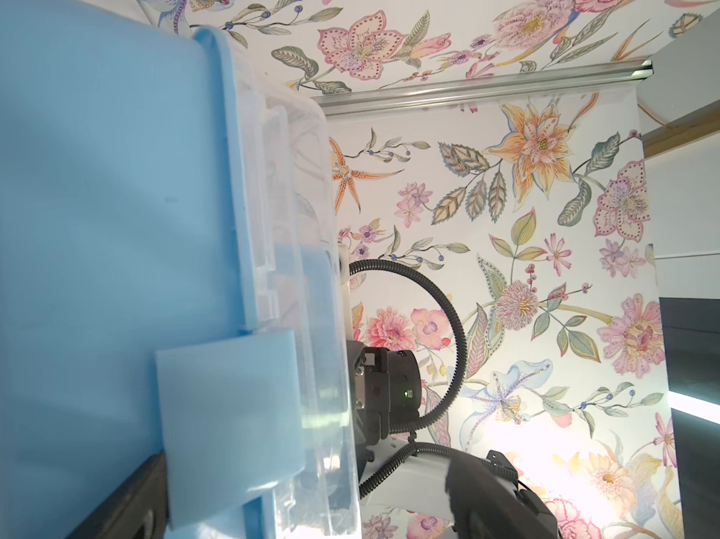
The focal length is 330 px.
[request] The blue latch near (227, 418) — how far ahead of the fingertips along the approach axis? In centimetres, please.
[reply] 1.3 centimetres
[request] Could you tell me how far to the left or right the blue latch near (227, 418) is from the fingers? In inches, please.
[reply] left: 1.0 inches
